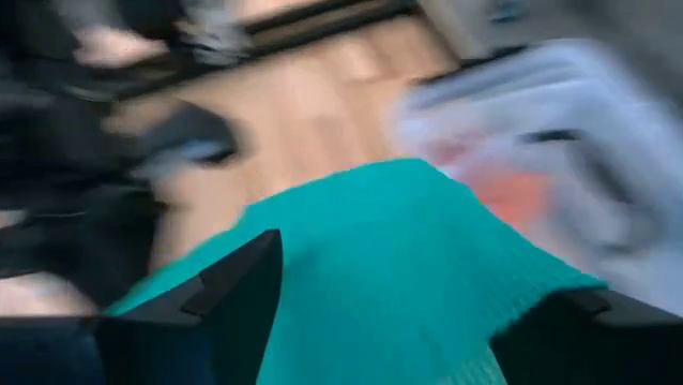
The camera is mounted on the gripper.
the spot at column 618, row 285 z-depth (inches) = 8.4
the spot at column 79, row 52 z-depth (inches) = 7.1
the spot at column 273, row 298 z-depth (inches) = 3.7
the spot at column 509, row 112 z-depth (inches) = 10.7
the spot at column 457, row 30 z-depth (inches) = 20.0
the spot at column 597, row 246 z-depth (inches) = 8.8
